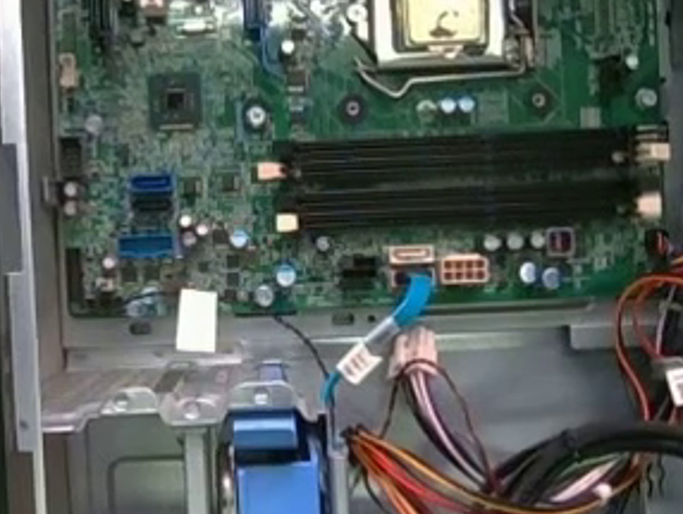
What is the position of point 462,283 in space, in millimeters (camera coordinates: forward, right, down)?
(382, 47, 11)

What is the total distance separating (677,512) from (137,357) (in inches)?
8.42

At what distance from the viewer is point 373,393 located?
15.55 inches

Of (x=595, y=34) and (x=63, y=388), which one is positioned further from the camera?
(x=595, y=34)

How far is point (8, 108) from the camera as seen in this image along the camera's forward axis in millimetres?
229

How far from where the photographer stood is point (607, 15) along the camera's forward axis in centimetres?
40.0

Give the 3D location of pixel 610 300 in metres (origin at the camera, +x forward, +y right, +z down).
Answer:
(0.405, 0.110, 0.018)

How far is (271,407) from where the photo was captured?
0.243 metres

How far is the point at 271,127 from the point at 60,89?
0.087m

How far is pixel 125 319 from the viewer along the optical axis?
38.3cm

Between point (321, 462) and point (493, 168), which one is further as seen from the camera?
point (493, 168)

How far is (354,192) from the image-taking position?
383mm

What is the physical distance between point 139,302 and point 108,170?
0.055 metres

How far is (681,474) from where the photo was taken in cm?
35.6

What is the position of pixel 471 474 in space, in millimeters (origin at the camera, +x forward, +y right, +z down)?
(369, 49, 83)

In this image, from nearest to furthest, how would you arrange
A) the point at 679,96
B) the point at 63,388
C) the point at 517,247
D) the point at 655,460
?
the point at 63,388, the point at 655,460, the point at 517,247, the point at 679,96

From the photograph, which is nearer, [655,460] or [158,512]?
[655,460]

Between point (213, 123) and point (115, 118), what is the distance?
4.0cm

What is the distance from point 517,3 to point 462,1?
0.075ft

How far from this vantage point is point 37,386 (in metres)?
0.229

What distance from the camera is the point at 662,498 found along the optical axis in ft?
1.167

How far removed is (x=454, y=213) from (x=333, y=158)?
54 mm

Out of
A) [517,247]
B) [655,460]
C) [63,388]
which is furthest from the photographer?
[517,247]
